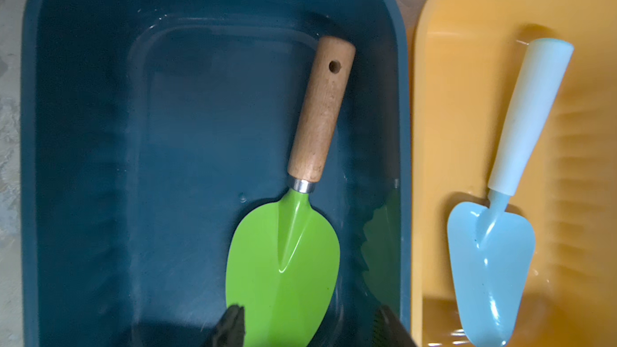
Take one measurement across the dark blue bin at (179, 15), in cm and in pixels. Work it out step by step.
True size ≈ 16.1 cm
Edges: (22, 172), (409, 169)
Apparent size = √((409 - 22)² + (172 - 169)²) = 387 px
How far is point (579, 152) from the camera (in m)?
0.216
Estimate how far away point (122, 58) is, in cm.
17.1
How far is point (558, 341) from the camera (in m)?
0.211
